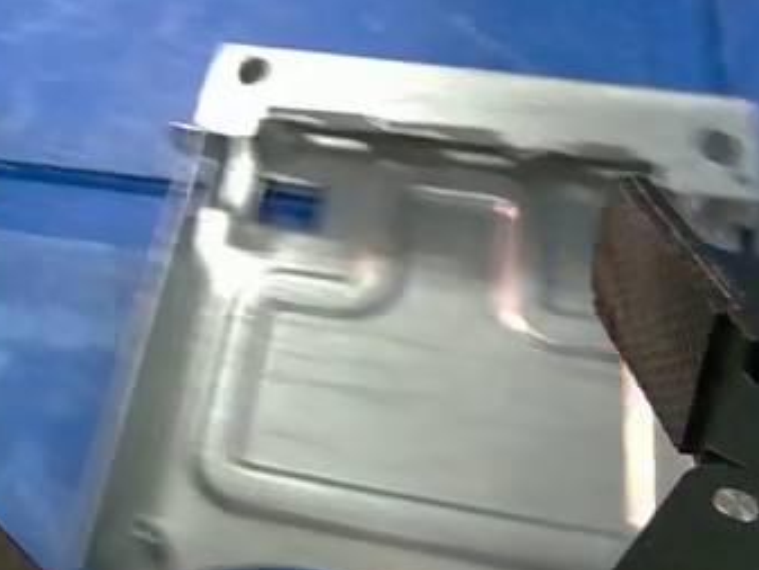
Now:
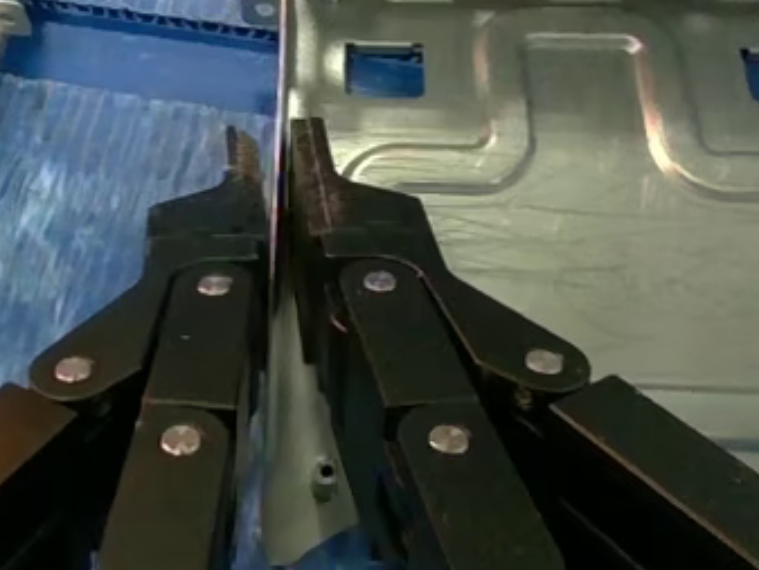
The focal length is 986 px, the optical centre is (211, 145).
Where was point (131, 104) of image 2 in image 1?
[43, 244]
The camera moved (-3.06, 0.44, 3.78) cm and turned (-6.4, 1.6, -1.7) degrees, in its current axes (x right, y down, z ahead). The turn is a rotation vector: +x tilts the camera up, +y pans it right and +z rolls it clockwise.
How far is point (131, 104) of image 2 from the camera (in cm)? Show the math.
In image 1: (43, 244)
Lens distortion: small
Corrected for the turn = (43, 244) rotated by (6.4, -1.6, 1.7) degrees = (14, 128)
Parallax in x = 14 − 131 = -117 px
Pixels from centre = 14 − 211 = -197 px
Depth = (focal length × move right − pixels from centre × move ahead) / parallax = (986 × (-3.06) − (-197) × 3.78) / (-117) = (-3017.16 − (-744.66)) / (-117) = -2272.5 / (-117) = 19.4 cm
